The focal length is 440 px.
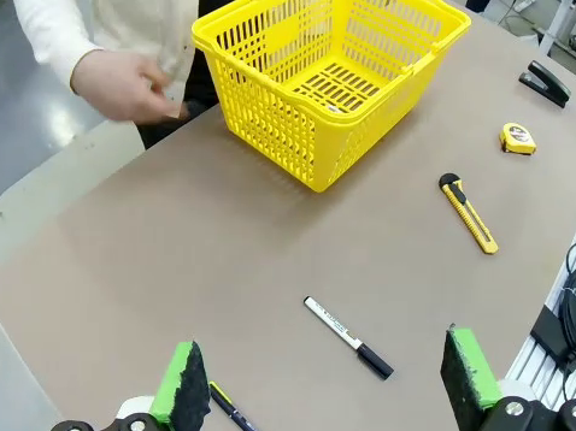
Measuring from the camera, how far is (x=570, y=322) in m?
0.654

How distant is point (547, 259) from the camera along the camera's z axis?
579mm

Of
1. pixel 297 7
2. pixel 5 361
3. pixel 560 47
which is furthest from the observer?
pixel 560 47

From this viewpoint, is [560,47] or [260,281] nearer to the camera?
[260,281]

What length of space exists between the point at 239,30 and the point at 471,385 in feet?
1.871

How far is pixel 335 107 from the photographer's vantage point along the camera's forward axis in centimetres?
70.6

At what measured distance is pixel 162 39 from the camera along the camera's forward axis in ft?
2.041

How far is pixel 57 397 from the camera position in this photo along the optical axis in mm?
436

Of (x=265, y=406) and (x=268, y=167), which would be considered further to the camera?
(x=268, y=167)

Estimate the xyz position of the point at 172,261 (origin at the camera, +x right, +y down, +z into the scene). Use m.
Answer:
(-0.148, 0.059, 0.544)

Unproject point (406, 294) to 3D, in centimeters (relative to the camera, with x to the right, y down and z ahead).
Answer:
(15.2, 10.2, 53.9)

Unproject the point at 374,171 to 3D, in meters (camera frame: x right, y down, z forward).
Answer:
(0.129, -0.066, 0.645)

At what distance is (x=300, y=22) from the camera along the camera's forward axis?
660 millimetres

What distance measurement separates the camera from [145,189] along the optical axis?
601mm

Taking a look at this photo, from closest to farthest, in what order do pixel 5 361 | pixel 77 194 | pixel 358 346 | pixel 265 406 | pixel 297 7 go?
pixel 265 406, pixel 358 346, pixel 297 7, pixel 5 361, pixel 77 194

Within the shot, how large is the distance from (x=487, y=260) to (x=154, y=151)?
1.696 ft

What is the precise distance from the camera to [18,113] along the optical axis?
1923mm

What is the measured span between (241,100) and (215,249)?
198mm

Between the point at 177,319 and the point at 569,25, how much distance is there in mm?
3395

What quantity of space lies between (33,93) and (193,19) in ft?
6.271

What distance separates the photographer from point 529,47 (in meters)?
0.906

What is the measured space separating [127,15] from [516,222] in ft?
2.263
